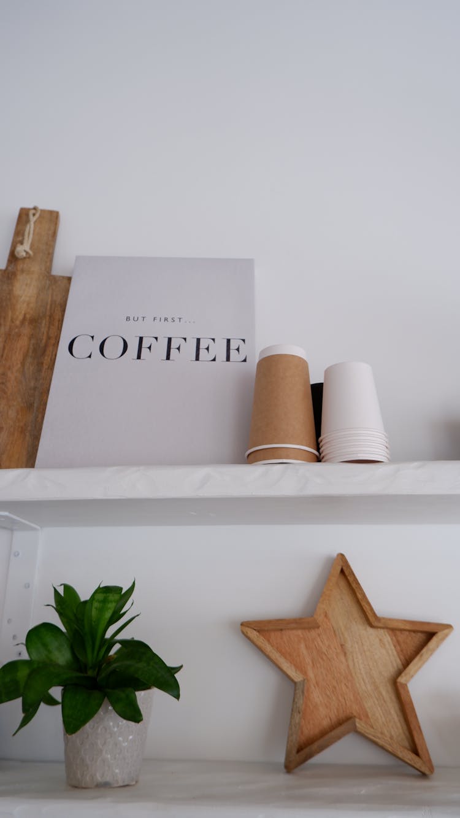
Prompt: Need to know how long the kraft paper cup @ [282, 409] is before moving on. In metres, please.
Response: 0.144

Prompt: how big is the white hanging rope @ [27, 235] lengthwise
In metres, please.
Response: 0.082

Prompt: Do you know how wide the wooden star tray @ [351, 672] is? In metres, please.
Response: 0.243

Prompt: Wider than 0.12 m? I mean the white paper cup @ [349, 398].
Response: no

